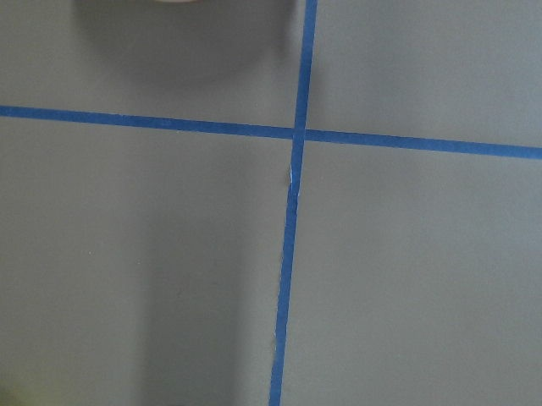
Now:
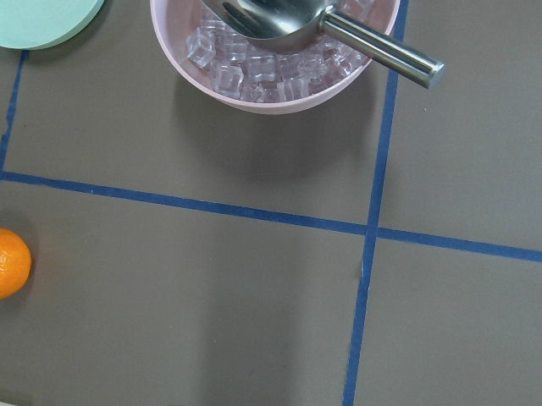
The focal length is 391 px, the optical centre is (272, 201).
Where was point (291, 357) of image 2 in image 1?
[222, 272]
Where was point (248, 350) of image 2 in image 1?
[176, 270]
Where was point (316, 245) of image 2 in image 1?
[241, 154]
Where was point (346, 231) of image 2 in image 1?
[272, 136]
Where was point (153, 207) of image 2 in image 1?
[59, 125]
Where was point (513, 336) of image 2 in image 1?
[447, 231]
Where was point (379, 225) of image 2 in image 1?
[307, 127]
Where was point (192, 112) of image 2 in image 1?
[94, 15]
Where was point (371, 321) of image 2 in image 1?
[302, 229]
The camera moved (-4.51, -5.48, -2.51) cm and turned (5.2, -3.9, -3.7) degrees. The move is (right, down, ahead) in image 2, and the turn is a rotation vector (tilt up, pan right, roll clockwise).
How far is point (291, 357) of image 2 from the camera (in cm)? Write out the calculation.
Match in image 1: (222, 272)
Lens distortion: small
With the camera's turn undone = (222, 272) rotated by (-5.2, 3.9, 3.7) degrees = (242, 306)
Disparity in y = 306 − 357 = -51 px
Pixels from centre = 306 − 201 = 105 px
Depth = (focal length × move down − pixels from centre × move ahead) / disparity = (391 × (-5.48) − 105 × (-2.51)) / (-51) = (-2142.68 − (-263.55)) / (-51) = -1879.13 / (-51) = 36.8 cm
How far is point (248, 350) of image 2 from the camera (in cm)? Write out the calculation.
Match in image 1: (176, 270)
Lens distortion: small
With the camera's turn undone = (176, 270) rotated by (-5.2, 3.9, 3.7) degrees = (197, 300)
Disparity in x = 197 − 248 = -51 px
Pixels from centre = 197 − 272 = -75 px
Depth = (focal length × move right − pixels from centre × move ahead) / disparity = (391 × (-4.51) − (-75) × (-2.51)) / (-51) = (-1763.41 − 188.25) / (-51) = -1951.66 / (-51) = 38.3 cm
